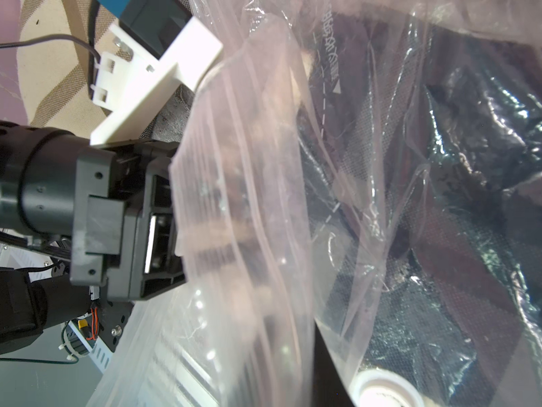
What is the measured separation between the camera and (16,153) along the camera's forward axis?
5.12 inches

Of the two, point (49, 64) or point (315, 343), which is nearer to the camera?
point (315, 343)

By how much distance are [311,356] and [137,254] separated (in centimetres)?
9.8

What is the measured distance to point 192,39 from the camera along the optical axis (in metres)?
0.130

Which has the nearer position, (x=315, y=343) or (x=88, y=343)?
(x=315, y=343)

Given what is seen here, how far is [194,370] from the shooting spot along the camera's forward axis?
0.972 ft

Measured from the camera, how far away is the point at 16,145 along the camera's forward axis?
132 millimetres

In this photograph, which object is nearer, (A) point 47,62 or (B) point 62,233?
(B) point 62,233

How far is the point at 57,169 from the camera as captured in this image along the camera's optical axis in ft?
0.427

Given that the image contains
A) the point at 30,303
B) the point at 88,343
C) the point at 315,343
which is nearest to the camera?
the point at 315,343

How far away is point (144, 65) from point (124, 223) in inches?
3.27

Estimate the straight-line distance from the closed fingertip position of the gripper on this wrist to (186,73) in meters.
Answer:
0.137

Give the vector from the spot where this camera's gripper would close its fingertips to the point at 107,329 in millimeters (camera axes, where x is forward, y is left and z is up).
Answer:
(260, 249, -124)

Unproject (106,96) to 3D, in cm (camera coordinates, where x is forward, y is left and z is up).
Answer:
(14.0, 9.7, 5.9)

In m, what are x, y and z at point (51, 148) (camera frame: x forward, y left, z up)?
(0.136, 0.124, 0.029)

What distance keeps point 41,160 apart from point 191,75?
92 millimetres

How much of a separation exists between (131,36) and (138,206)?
88 millimetres

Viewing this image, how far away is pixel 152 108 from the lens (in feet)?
0.474

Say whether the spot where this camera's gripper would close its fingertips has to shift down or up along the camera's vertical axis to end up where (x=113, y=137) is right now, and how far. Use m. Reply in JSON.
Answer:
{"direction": "up", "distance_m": 0.085}

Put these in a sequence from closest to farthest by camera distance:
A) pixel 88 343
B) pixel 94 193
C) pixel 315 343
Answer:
pixel 315 343, pixel 94 193, pixel 88 343

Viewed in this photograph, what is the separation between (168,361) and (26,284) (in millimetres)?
203

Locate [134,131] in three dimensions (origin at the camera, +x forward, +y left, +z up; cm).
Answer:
(14.7, 8.4, 4.2)

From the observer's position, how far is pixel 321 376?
0.210ft

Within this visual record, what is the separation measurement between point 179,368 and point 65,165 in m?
0.281

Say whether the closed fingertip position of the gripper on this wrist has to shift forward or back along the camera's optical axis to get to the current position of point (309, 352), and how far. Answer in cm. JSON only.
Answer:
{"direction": "back", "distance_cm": 2.1}

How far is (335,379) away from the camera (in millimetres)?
63

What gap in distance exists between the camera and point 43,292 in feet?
1.052
